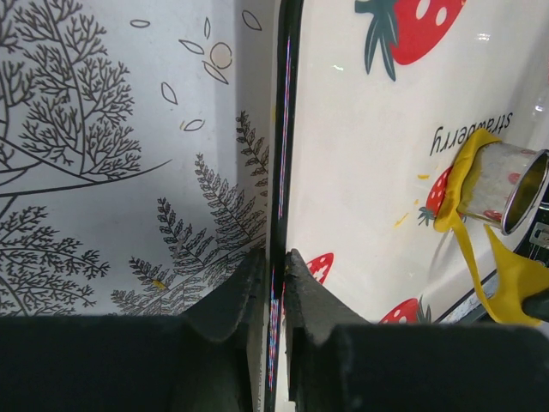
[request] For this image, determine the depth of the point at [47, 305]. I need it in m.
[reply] Close to 0.103m.
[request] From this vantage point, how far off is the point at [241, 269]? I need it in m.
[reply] It's roughly 0.115m from the lens.
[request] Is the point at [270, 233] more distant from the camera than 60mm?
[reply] Yes
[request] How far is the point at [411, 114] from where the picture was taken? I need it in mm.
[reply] The depth is 179mm.
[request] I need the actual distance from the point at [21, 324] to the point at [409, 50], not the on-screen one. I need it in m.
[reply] 0.168m or so.
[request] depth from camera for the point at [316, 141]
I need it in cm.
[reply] Roughly 14.3cm from the viewpoint.
